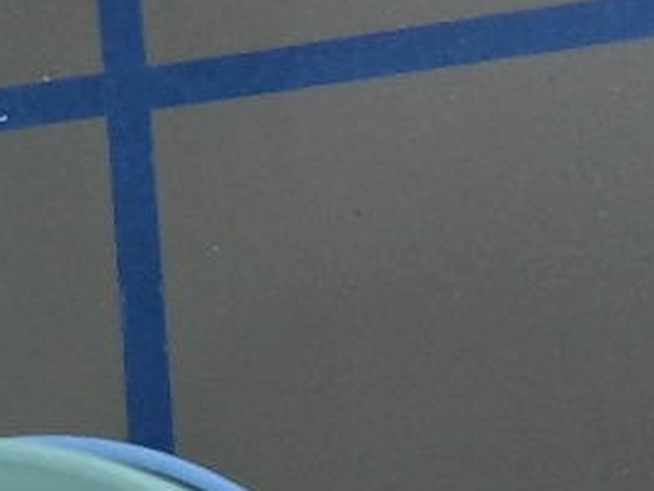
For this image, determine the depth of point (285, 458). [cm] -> 23.2 cm
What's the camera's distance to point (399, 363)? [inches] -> 9.2 in
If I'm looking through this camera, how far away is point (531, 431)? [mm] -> 226 mm
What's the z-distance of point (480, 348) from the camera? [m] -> 0.230 m
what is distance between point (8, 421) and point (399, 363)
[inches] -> 3.4 in
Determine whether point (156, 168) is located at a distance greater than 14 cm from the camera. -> yes
